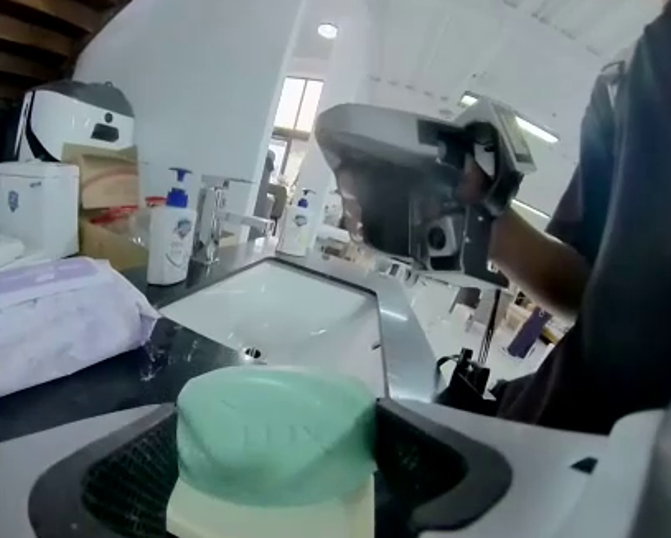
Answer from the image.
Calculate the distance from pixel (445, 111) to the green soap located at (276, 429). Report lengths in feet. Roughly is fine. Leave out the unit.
12
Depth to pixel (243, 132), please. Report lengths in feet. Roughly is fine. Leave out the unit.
3
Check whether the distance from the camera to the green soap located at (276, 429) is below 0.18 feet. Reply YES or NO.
NO
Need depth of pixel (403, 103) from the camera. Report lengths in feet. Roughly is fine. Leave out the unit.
10
